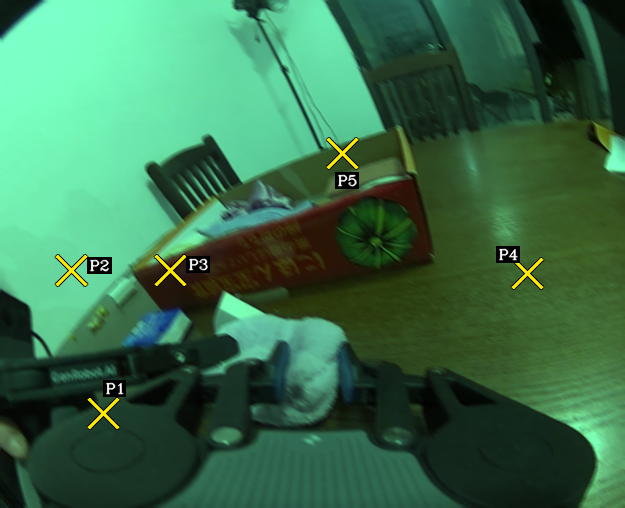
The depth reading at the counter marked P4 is 157 millimetres.
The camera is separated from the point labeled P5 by 385 millimetres.
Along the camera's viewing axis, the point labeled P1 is 53 millimetres out.
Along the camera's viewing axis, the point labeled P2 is 579 millimetres out.
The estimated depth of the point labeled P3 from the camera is 282 millimetres.
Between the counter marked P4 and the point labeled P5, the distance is 308 millimetres.
